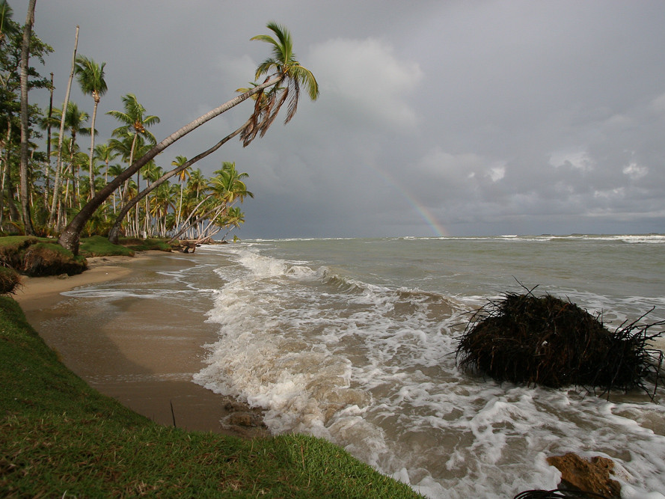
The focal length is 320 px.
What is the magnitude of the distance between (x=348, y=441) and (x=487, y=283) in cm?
1025

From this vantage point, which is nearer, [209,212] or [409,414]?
[409,414]

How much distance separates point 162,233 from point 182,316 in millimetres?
57704

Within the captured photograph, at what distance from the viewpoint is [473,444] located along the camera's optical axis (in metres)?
2.95

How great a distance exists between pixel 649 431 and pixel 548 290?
27.2 feet

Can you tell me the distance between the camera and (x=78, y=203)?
34143mm

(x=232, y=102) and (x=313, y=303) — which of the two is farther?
(x=232, y=102)

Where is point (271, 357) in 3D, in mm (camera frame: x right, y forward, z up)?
(-988, 5053, -1726)

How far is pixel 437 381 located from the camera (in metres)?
4.24

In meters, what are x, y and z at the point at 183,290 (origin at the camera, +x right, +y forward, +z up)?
(-4.89, 10.30, -1.35)

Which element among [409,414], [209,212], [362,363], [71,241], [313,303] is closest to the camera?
[409,414]

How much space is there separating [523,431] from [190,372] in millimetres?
4179

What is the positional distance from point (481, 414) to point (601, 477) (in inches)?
43.2

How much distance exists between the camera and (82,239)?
1833 centimetres

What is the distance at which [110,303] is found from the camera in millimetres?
7890

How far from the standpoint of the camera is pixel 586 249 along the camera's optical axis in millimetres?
27546

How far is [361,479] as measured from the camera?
5.96ft

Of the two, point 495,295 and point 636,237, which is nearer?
point 495,295

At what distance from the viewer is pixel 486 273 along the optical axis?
14231mm

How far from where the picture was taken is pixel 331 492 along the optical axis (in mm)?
1627

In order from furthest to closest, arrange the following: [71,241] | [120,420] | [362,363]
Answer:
1. [71,241]
2. [362,363]
3. [120,420]

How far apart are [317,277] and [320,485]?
12411 mm

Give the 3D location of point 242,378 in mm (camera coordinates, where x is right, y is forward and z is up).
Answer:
(-1266, 4427, -1809)
